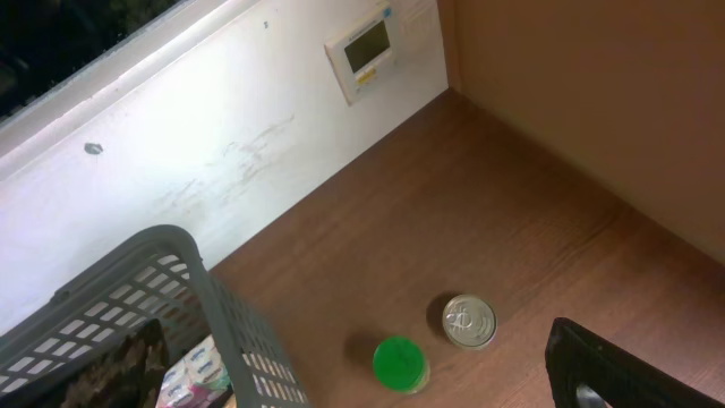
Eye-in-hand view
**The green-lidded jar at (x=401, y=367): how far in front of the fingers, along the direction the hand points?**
0.269 m.

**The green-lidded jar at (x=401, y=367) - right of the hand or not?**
yes

